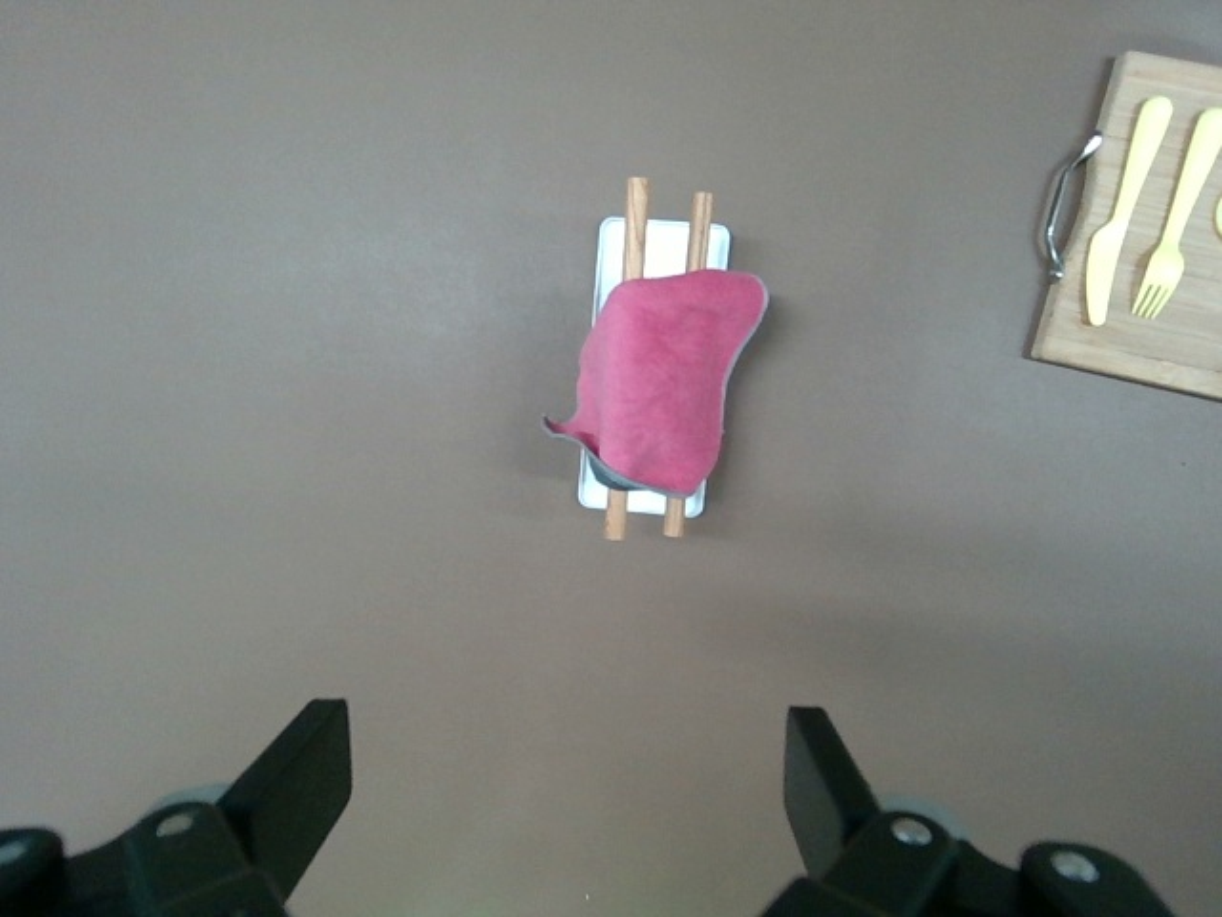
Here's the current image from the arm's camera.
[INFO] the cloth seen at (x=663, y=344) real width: 11 cm
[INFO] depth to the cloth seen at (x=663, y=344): 50 cm
